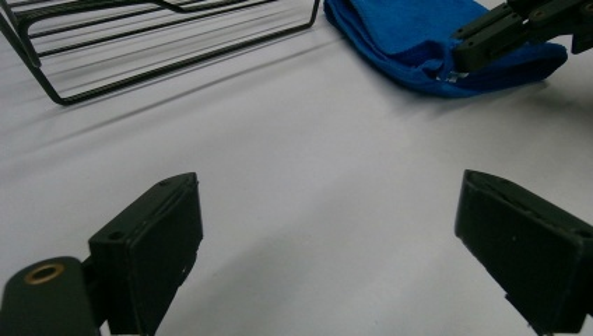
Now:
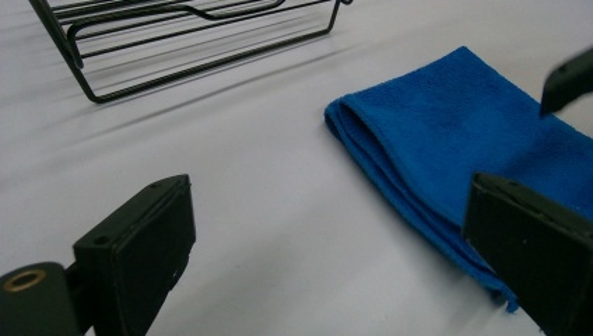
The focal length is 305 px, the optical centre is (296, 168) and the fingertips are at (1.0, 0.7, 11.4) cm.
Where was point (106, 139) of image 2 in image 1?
[73, 143]
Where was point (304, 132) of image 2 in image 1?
[289, 129]
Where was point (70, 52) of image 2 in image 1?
[23, 48]
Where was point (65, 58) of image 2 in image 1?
[19, 54]
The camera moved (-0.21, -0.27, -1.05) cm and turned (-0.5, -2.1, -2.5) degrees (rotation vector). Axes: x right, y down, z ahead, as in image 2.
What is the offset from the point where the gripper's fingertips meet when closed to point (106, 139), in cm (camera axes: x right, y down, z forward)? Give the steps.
Match in image 1: (73, 143)
Lens distortion: small, but the point shifts too little to triangulate reliably
Estimated depth ≈ 17.7 cm
Right of the camera = (x − centre x) × depth / focal length = (106 − 296) × 17.7 / 305 = -11.0 cm
Down from the camera = (y − centre y) × depth / focal length = (139 − 168) × 17.7 / 305 = -1.7 cm
From the fingertips = (right, down, depth) − fingertips = (-11.0, -1.7, 17.7) − (1.0, 0.7, 11.4) = (-12.0, -2.4, 6.3) cm
Between the fingers? no
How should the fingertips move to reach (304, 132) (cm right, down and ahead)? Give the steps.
Match in image 1: (289, 129)
Lens distortion: small
Without the rotation = (289, 129) rotated by (0.5, 2.1, 2.5) degrees = (302, 126)
Disparity in y = 126 − 132 = -6 px, too small to triangulate
Estimated depth ≈ 20.0 cm
Right of the camera = (x − centre x) × depth / focal length = (304 − 296) × 20.0 / 305 = 0.5 cm
Down from the camera = (y − centre y) × depth / focal length = (132 − 168) × 20.0 / 305 = -2.4 cm
From the fingertips = (right, down, depth) − fingertips = (0.5, -2.4, 20.0) − (1.0, 0.7, 11.4) = (-0.5, -3.1, 8.6) cm
Between the fingers? no
